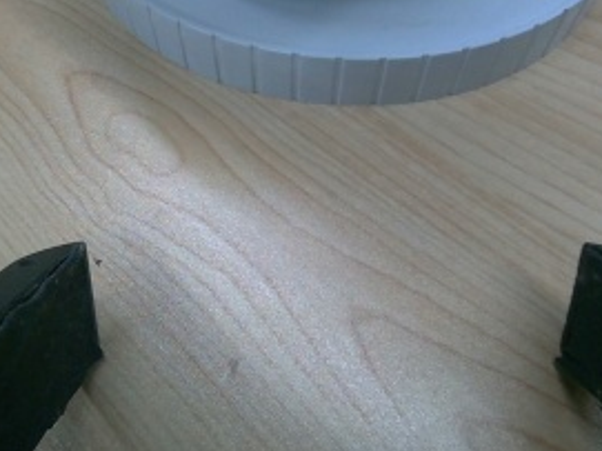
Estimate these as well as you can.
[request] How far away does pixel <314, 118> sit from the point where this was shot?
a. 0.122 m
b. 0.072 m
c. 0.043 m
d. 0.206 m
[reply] a. 0.122 m
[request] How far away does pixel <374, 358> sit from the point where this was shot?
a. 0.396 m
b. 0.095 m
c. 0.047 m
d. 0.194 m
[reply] b. 0.095 m
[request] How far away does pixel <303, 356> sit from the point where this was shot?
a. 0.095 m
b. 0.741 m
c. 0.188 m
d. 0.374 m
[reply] a. 0.095 m
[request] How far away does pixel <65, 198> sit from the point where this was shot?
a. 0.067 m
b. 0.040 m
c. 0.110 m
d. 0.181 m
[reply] c. 0.110 m
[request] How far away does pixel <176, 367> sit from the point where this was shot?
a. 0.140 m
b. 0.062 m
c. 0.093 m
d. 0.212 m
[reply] c. 0.093 m
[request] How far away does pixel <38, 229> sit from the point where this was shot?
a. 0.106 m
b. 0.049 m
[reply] a. 0.106 m
